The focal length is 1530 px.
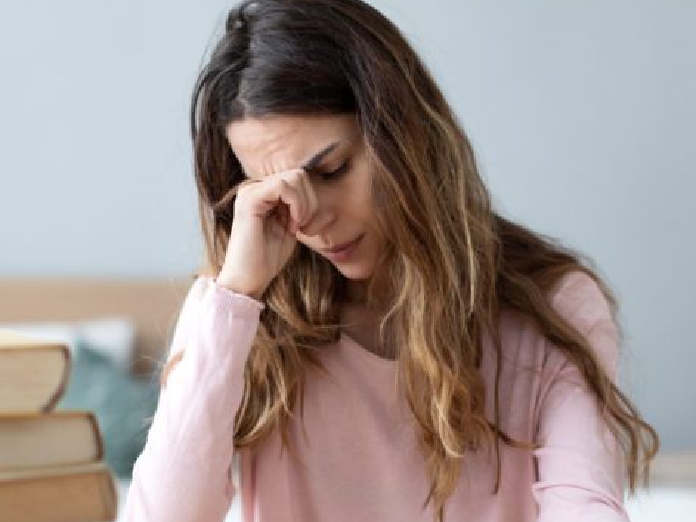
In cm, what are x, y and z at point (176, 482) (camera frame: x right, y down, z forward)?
(-16, 21, 145)

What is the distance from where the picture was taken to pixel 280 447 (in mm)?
1704

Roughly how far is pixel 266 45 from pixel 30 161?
240 cm

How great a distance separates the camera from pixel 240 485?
1.74 metres

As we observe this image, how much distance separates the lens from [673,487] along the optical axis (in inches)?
144

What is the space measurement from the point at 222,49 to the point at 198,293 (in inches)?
10.3

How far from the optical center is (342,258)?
5.30 feet

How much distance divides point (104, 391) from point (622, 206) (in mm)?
1479

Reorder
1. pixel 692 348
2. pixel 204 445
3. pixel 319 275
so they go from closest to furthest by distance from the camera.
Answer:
pixel 204 445 → pixel 319 275 → pixel 692 348

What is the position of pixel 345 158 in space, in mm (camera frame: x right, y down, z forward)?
(-3, -104, 1573)

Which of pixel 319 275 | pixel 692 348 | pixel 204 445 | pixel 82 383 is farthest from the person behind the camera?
pixel 692 348

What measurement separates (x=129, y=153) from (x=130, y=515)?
251cm

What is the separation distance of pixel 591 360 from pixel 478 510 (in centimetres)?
23

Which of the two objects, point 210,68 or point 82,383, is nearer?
point 210,68

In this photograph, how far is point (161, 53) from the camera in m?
3.90

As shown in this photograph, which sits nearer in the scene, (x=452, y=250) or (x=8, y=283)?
(x=452, y=250)

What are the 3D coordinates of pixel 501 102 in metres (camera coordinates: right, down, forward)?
(0.39, -0.41, 3.97)

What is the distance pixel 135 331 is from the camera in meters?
3.81

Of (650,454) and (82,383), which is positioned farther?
(82,383)

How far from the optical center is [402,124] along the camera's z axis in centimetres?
155

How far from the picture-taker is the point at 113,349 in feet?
12.0

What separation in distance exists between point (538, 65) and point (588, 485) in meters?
2.63

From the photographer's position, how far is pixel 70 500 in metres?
0.94
